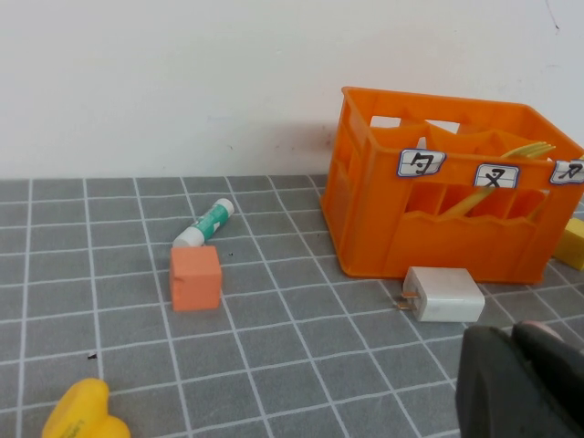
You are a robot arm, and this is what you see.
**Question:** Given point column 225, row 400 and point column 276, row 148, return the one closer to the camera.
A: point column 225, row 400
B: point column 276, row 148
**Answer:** A

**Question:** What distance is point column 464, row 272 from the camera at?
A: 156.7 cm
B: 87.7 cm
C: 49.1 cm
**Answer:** C

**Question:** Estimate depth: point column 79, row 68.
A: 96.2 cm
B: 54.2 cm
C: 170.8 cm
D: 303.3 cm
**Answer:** B

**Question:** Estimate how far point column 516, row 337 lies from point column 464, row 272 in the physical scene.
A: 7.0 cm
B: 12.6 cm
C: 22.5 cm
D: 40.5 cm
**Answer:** D

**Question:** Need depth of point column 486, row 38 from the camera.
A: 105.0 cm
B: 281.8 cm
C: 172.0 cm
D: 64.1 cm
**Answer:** D

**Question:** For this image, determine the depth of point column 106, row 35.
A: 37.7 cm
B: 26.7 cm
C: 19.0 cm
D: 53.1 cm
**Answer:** D

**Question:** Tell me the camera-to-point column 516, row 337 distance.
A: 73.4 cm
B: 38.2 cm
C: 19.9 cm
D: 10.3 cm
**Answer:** D

